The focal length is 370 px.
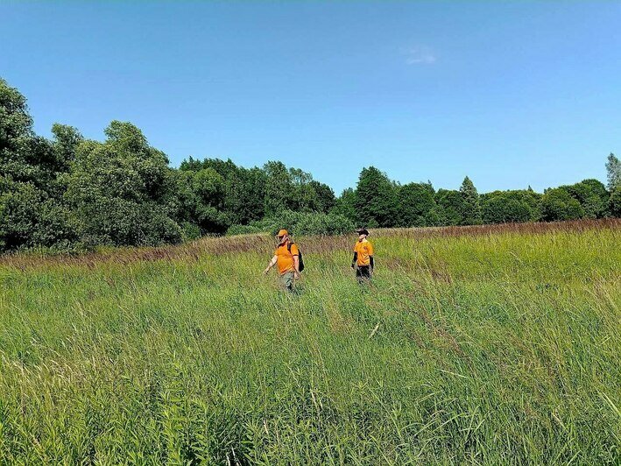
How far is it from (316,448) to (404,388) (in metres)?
0.95

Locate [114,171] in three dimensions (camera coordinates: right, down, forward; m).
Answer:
(-13.02, -4.10, 24.25)

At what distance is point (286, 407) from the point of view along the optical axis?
2455 mm

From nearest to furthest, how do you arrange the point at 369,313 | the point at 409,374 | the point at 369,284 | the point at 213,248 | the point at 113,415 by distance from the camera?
the point at 113,415 → the point at 409,374 → the point at 369,313 → the point at 369,284 → the point at 213,248

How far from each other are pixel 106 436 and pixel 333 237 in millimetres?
14834

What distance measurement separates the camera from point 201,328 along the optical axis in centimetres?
462

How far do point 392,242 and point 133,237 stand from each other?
17.1 meters

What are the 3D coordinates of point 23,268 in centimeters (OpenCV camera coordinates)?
(-850, 105, 1081)

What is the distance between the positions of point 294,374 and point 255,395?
36 centimetres

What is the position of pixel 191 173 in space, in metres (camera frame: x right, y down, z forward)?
(-18.69, -9.28, 57.31)

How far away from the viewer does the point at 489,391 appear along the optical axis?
272cm

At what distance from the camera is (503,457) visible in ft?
6.68

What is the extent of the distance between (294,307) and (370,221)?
44915 mm

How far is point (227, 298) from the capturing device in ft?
21.5

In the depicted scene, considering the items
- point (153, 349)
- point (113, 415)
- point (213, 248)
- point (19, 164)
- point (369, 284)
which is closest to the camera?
point (113, 415)

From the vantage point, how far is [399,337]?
4.12 metres

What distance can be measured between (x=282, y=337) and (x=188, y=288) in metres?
5.01

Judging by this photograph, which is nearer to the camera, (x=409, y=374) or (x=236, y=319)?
(x=409, y=374)

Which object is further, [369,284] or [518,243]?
[518,243]

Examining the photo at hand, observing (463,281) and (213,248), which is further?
(213,248)

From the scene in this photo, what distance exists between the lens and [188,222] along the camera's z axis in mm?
52125

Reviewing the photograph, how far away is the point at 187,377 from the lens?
2.66 metres

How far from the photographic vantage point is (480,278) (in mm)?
8055
